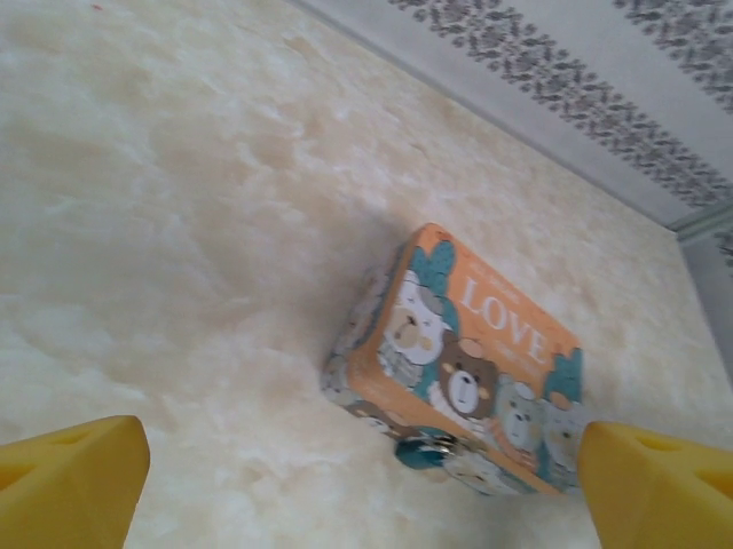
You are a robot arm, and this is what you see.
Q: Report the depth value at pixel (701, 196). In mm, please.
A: 784 millimetres.
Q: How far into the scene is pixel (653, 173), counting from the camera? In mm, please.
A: 736 millimetres.
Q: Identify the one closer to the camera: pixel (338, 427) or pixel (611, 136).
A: Pixel (338, 427).
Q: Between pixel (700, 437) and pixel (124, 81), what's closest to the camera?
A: Pixel (124, 81).
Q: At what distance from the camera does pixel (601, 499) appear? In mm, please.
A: 86 millimetres.
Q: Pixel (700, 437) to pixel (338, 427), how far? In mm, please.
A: 526 millimetres.
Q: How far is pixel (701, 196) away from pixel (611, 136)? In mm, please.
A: 262 millimetres.
